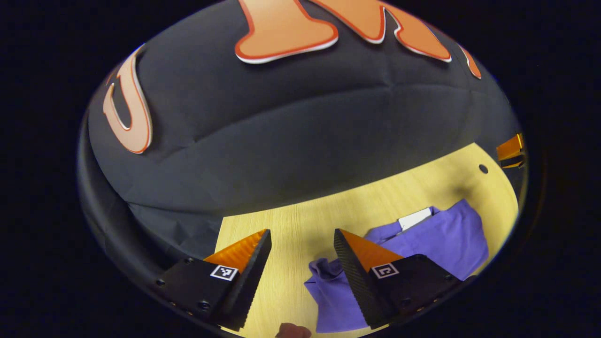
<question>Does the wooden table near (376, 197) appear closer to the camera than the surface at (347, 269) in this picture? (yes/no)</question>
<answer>No.</answer>
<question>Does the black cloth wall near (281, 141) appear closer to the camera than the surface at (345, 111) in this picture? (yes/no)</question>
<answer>No.</answer>
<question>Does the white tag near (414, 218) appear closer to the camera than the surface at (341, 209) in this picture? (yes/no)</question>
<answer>Yes.</answer>
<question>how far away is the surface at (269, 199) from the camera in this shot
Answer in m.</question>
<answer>0.370 m.</answer>
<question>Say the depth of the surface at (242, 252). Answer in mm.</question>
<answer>93 mm.</answer>
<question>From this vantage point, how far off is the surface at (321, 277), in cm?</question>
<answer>22.6 cm.</answer>
